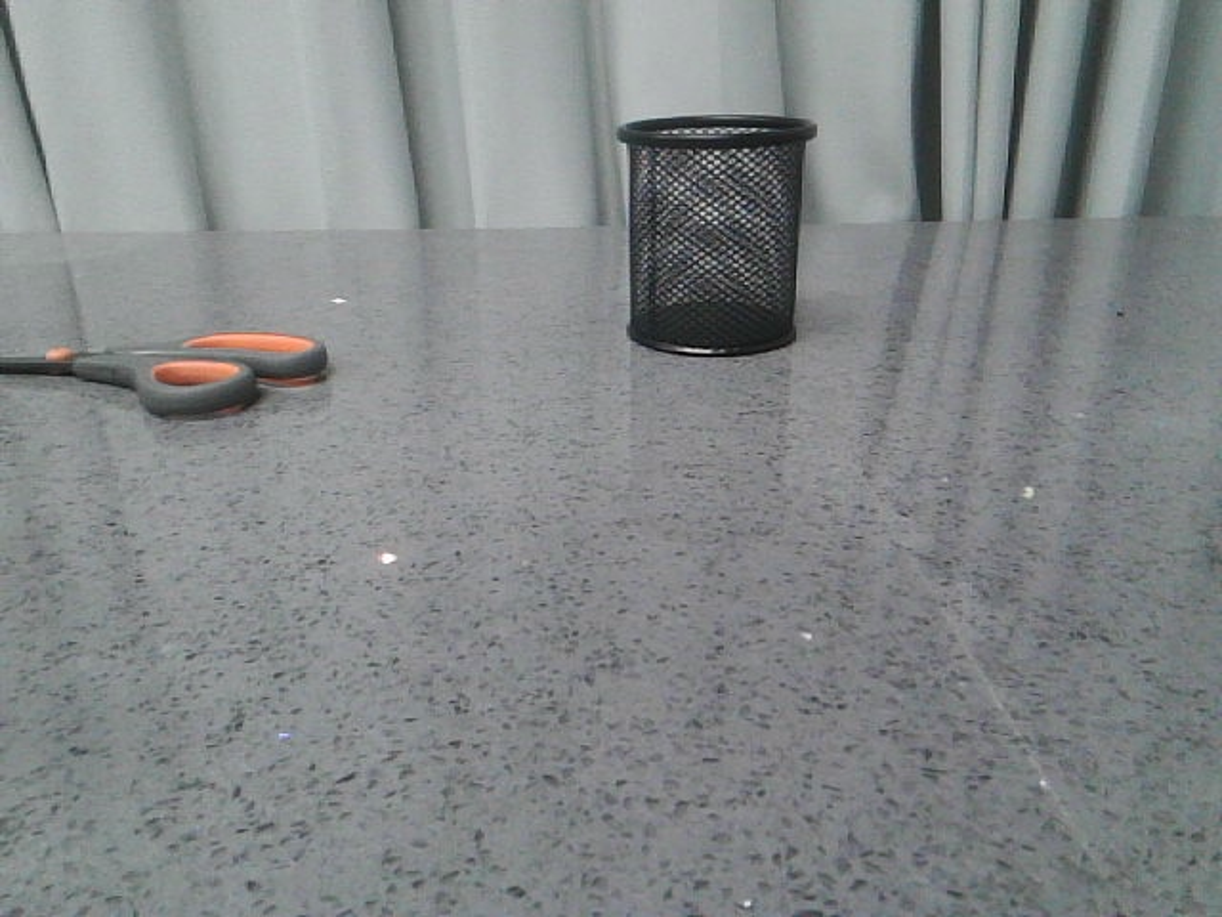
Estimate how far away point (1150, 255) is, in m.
0.785
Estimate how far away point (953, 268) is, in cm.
72.8
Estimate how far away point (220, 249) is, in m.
0.743
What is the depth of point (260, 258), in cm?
75.1
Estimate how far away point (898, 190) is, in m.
0.733
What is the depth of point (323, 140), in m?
0.681
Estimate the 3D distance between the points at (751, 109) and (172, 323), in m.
0.469
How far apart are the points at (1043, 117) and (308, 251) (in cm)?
57.4
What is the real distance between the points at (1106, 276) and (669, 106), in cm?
36.6
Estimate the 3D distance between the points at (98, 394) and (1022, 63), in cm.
66.7
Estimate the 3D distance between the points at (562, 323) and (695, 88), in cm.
19.8
